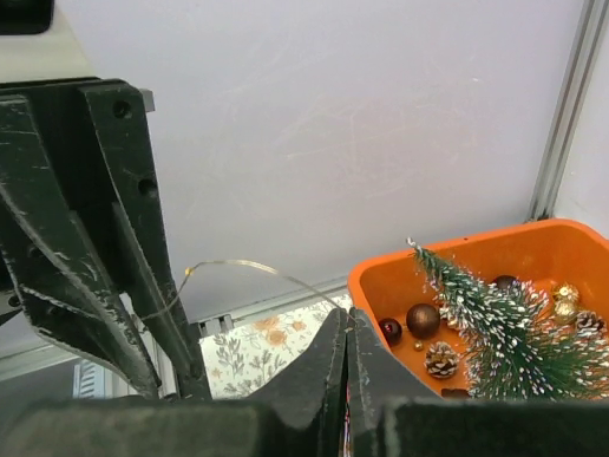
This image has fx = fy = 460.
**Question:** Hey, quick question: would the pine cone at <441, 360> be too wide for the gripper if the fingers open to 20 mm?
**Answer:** Yes

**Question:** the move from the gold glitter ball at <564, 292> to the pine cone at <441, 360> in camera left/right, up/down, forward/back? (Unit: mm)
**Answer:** Left: 200 mm, then down: 81 mm, then back: 89 mm

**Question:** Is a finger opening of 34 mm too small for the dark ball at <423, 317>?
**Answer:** Yes

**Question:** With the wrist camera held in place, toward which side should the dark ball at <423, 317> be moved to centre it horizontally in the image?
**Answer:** Left

